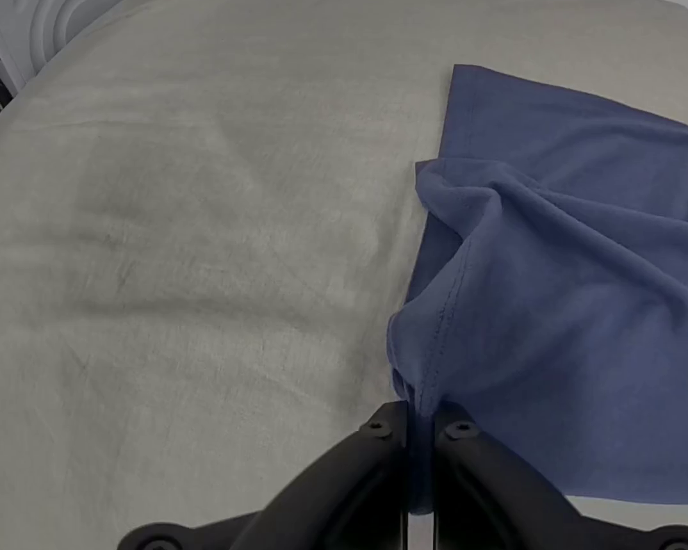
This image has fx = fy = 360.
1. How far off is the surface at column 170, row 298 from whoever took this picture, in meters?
Roughly 0.198 meters
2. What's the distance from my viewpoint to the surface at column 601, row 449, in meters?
Roughly 0.118 meters
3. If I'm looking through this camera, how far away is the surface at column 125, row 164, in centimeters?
Roughly 27.1 centimeters
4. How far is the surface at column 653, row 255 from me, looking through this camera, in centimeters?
Roughly 15.0 centimeters
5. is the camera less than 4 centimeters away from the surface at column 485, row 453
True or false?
False
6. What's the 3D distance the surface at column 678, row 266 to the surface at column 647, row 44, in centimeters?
Roughly 41.0 centimeters
